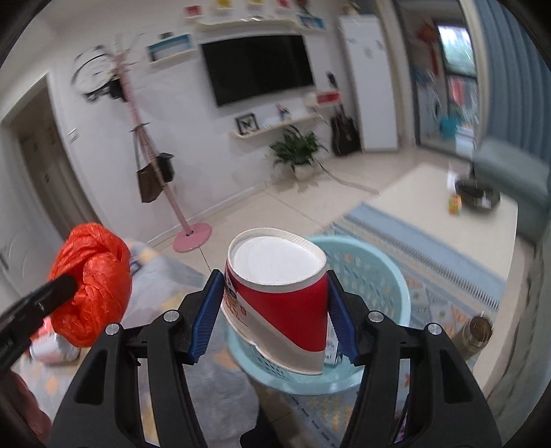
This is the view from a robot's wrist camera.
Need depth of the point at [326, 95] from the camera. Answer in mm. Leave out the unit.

1853

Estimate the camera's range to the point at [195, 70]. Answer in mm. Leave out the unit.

1296

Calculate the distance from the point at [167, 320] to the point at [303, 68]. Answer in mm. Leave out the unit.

2260

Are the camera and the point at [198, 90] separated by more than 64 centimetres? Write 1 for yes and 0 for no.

1

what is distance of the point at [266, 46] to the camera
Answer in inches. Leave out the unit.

55.5

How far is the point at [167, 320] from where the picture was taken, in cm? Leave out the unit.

6.7

